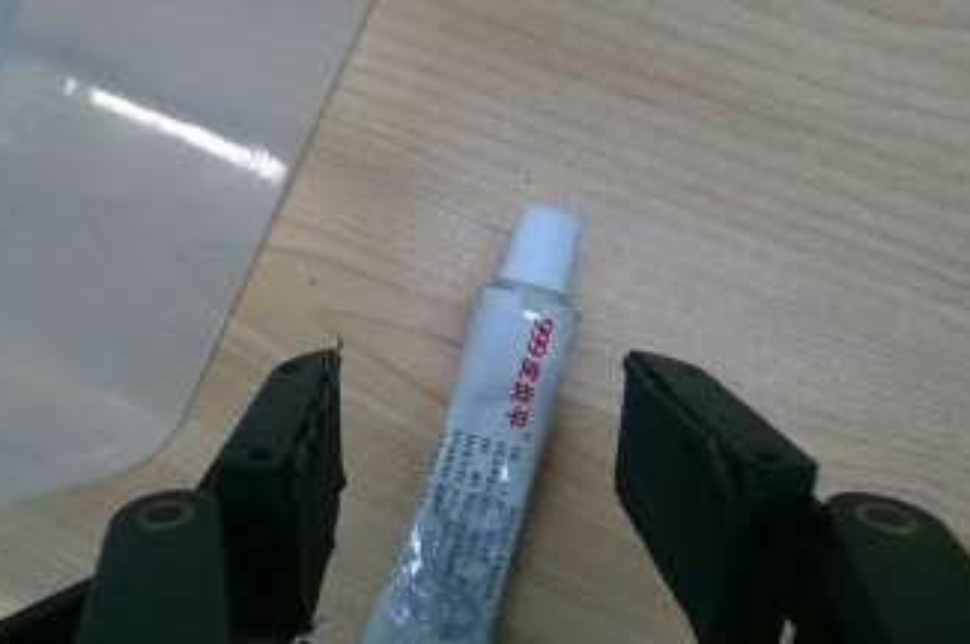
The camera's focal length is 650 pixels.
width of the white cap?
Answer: 0.5 inches
